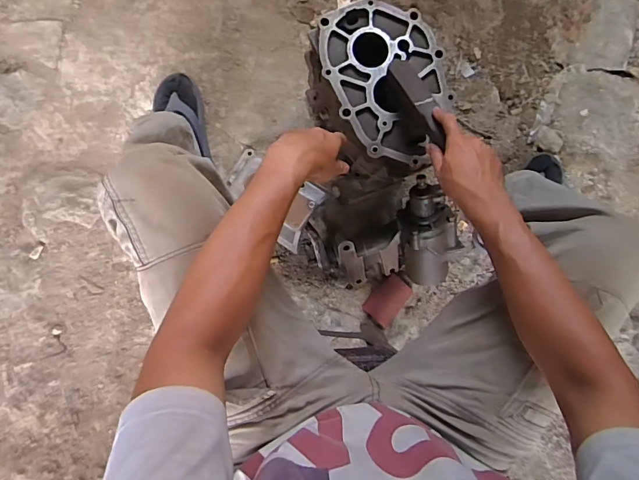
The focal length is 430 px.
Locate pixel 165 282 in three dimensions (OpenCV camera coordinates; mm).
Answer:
(-148, 41, 408)

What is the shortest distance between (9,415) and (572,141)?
125.8 cm

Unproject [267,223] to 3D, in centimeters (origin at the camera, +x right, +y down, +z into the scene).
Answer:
(-5.0, -1.5, 41.1)

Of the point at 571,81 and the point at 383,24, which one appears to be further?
the point at 571,81

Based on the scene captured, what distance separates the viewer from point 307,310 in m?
0.874

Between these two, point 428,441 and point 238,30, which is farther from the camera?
point 238,30

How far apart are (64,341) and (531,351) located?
0.831m

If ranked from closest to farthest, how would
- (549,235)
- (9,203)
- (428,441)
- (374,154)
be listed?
(428,441) < (549,235) < (374,154) < (9,203)

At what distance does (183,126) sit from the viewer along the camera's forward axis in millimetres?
661

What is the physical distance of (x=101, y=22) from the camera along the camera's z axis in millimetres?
839

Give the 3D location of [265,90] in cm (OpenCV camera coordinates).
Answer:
(-11.3, -30.9, 88.0)

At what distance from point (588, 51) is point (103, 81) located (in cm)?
100.8

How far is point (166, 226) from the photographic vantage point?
0.405 metres

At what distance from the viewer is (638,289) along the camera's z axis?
448mm

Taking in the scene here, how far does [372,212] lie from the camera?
90.5 cm

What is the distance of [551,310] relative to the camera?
0.414 metres

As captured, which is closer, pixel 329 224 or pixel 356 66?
pixel 356 66

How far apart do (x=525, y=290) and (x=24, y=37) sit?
983 mm

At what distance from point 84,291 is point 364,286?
1.857 feet

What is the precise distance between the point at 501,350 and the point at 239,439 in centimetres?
29.8

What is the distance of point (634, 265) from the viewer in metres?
0.438

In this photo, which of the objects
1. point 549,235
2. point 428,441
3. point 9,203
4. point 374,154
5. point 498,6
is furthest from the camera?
point 498,6

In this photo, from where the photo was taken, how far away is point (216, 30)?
869 millimetres
